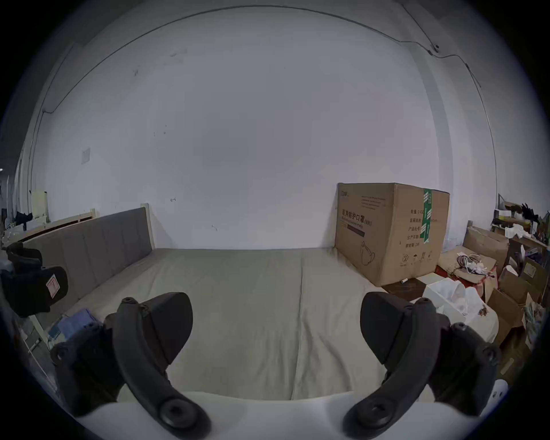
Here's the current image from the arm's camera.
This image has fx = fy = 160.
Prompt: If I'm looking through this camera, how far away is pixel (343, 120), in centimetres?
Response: 103.8 cm.

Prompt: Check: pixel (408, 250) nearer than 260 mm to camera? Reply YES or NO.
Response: NO.

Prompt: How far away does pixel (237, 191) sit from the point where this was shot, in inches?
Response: 43.9 in.

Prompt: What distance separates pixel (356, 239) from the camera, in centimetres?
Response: 89.9 cm.

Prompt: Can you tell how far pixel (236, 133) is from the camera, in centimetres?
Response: 103.0 cm.

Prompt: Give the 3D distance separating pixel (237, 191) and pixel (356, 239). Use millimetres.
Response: 851 mm.

